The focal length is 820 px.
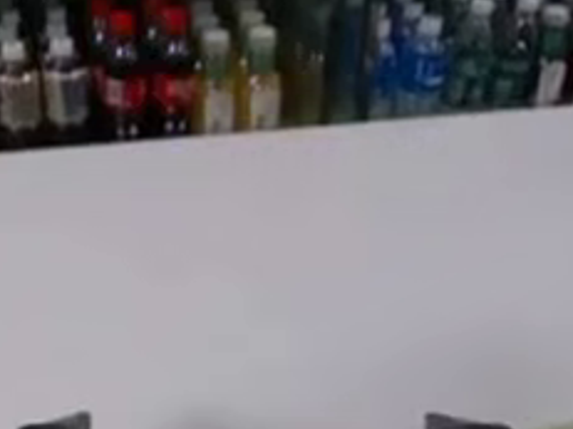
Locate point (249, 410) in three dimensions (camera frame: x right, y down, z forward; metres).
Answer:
(-0.014, 0.070, 0.293)

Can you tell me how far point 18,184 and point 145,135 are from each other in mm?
841

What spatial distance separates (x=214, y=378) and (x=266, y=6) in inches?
41.08

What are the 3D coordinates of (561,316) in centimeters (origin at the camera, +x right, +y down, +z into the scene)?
(11.4, 4.3, 35.2)

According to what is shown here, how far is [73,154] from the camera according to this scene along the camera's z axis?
1.413 feet

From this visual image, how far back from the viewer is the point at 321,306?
34.4 centimetres

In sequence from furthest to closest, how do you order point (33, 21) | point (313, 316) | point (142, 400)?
point (33, 21) → point (313, 316) → point (142, 400)

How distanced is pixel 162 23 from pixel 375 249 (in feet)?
2.799

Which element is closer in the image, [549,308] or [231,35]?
[549,308]

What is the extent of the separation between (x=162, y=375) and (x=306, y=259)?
0.096 meters

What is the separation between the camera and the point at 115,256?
362 millimetres

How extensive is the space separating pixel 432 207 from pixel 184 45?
813mm

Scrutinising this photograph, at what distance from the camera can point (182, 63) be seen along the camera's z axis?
1.170 m

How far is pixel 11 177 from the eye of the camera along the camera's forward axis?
1.338ft

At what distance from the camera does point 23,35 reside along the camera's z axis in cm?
115.8

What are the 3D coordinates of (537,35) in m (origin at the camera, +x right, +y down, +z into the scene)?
(0.388, -0.278, 1.325)

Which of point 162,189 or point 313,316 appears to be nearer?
point 313,316

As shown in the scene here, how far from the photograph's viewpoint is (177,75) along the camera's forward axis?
1.182 metres

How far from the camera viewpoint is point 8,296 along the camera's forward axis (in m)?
0.333

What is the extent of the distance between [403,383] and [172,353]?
8.8 cm

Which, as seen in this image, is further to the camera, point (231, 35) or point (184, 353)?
point (231, 35)

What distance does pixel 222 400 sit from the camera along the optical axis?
295mm

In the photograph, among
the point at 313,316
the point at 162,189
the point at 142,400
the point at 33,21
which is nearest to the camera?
the point at 142,400
